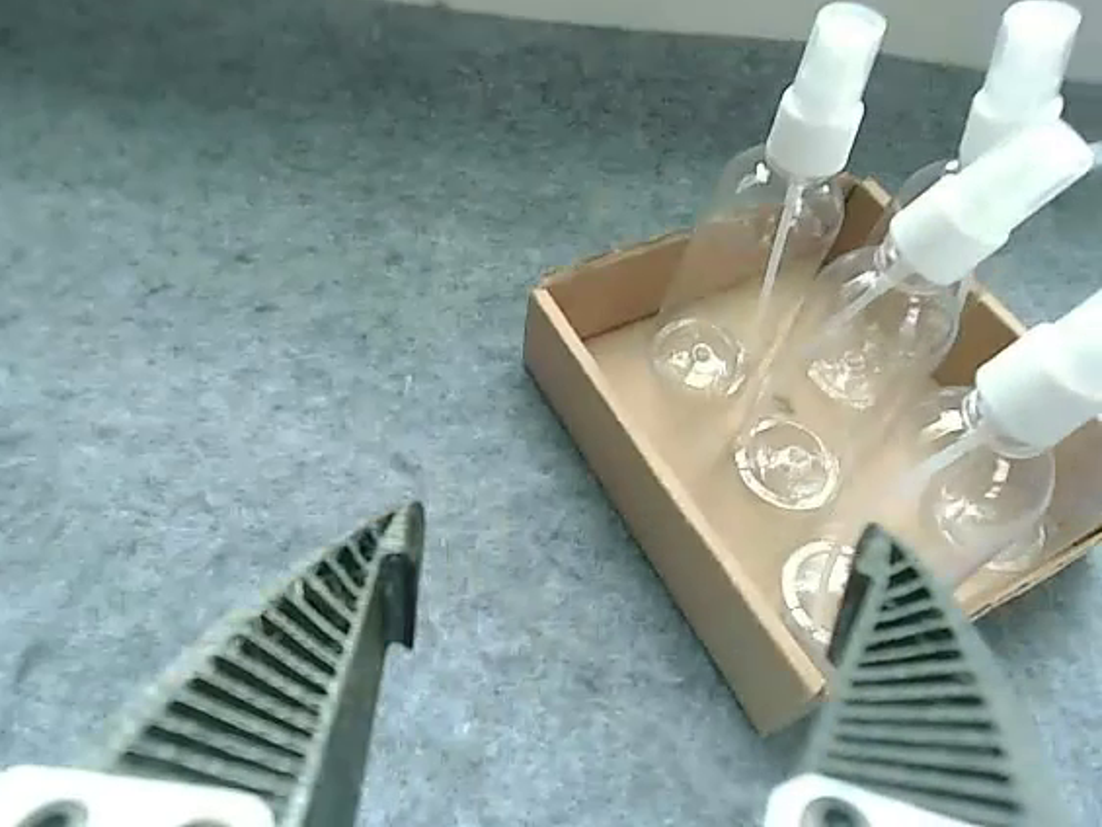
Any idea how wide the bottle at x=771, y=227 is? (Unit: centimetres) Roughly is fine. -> 4 centimetres.
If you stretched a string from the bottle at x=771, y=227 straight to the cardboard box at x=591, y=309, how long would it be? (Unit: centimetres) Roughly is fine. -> 8 centimetres.
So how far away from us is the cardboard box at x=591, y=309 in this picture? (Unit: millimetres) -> 329 millimetres.
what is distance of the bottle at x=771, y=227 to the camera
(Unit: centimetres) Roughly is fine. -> 27 centimetres.
